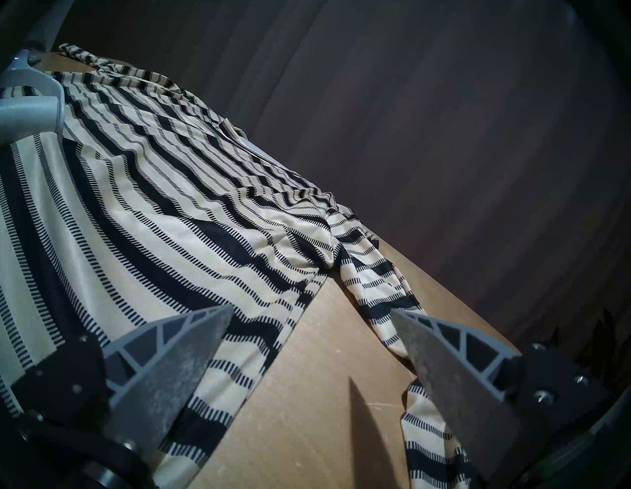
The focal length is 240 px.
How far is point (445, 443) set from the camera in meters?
0.128

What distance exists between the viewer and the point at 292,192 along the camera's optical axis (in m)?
0.341

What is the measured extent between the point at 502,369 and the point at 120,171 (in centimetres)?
24.7

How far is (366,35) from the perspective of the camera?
0.824 metres

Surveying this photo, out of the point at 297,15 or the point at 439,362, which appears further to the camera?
the point at 297,15

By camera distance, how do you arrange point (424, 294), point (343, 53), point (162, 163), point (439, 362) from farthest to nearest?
1. point (343, 53)
2. point (424, 294)
3. point (162, 163)
4. point (439, 362)

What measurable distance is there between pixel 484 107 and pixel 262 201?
94.4cm

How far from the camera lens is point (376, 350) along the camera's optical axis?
0.176 metres

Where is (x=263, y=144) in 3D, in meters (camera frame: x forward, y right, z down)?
(1.088, -0.225, -0.460)

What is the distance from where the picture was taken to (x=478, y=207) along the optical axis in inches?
33.00

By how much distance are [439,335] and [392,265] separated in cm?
20.1

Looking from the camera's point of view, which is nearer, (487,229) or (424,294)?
(424,294)

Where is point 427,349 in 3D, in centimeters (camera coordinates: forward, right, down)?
(8.7, 4.5, 4.1)

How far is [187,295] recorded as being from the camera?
12.5cm

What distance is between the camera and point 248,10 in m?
0.926

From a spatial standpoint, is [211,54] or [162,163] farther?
[211,54]

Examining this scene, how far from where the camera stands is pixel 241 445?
8.6 cm

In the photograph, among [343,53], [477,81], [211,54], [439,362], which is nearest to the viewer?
[439,362]

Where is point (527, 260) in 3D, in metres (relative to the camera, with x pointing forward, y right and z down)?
(0.799, 0.825, 0.066)

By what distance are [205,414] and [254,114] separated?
3.938 feet

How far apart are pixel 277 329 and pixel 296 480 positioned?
0.075 meters

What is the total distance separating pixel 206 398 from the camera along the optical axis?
0.299 feet

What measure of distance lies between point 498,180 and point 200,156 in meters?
0.969
